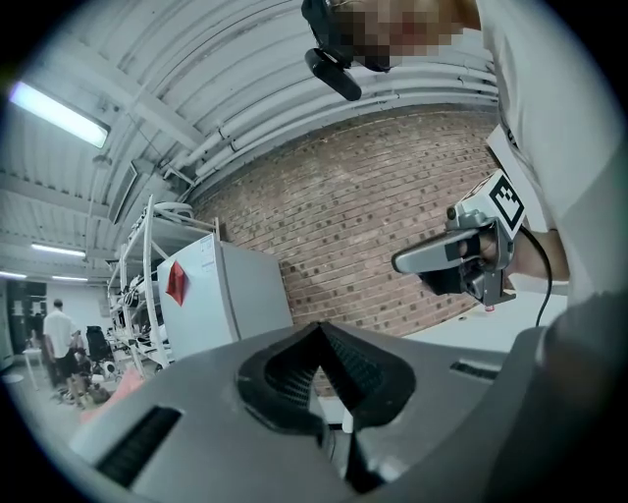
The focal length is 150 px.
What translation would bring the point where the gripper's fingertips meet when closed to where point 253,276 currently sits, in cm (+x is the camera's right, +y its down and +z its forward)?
(-30.2, 6.9, 57.3)

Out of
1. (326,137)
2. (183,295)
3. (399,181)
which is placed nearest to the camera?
(183,295)

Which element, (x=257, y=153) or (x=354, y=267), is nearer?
(x=354, y=267)

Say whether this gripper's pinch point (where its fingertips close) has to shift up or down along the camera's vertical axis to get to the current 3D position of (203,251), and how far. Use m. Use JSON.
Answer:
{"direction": "up", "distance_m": 0.055}

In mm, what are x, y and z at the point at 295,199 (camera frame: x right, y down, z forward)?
(-141, -391, 1088)

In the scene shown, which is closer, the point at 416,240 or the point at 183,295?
the point at 183,295

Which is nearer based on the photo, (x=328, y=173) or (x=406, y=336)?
(x=406, y=336)

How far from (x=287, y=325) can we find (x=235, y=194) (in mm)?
1235

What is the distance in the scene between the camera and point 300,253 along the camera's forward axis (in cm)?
103.0

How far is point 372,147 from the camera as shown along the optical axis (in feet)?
3.223

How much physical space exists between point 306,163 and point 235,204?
73.1cm

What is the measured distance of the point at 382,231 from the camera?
2.979ft

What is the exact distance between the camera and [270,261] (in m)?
0.888

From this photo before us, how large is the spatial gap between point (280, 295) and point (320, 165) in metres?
0.999

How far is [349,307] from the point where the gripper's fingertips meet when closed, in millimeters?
882

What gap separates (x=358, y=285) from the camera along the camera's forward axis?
0.910m

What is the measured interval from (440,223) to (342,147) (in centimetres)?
92.1

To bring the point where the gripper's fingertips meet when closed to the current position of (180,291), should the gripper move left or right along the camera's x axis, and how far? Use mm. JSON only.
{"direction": "left", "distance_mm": 566}

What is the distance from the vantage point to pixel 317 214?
103.1cm

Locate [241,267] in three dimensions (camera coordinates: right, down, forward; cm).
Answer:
(-32.3, 7.3, 62.0)

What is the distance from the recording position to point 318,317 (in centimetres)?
94.9

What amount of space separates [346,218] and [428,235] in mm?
557

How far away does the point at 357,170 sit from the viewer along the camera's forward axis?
0.992 metres

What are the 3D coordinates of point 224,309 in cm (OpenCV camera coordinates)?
(-30.8, 20.1, 44.2)

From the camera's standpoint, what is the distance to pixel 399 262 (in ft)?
0.543

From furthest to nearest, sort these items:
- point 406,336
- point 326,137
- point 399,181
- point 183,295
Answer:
point 326,137 > point 399,181 > point 406,336 > point 183,295

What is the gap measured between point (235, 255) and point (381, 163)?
1132 millimetres
